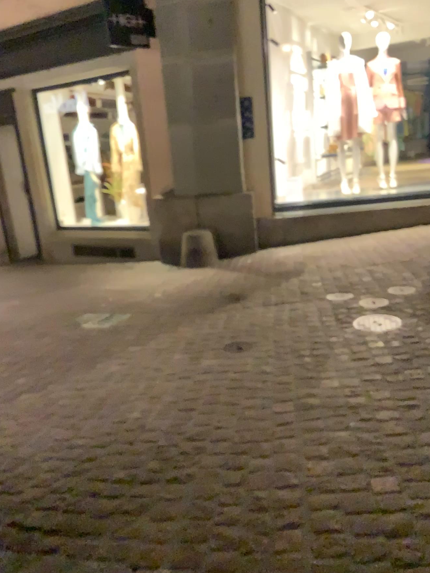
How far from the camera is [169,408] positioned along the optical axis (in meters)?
2.74

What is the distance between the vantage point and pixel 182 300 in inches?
187

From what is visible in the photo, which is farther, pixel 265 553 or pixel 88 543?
pixel 88 543

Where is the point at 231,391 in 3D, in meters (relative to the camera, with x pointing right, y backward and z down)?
(0.09, -2.84, 0.56)

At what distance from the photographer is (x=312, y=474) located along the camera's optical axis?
2.02 metres

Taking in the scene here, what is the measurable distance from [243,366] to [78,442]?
1.06 m

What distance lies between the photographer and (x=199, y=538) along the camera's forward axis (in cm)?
177

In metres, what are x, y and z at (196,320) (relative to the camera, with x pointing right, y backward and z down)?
(-0.14, -4.14, 0.26)

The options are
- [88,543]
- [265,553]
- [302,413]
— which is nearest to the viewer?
[265,553]

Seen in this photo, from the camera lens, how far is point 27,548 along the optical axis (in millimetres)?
1847

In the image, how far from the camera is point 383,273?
4557mm

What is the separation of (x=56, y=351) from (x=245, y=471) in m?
2.19

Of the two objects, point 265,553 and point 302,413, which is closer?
point 265,553

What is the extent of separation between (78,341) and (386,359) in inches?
88.7

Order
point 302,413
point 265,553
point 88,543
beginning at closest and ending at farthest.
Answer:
point 265,553 < point 88,543 < point 302,413

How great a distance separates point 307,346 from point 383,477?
54.1 inches

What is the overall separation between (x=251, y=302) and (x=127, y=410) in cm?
182

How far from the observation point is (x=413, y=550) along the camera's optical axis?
1608 millimetres

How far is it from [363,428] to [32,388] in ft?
6.53

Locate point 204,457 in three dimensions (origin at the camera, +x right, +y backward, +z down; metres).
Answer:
(-0.04, -2.24, 0.72)

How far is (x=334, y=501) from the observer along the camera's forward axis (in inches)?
73.0

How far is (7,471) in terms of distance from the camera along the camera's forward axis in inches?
91.6
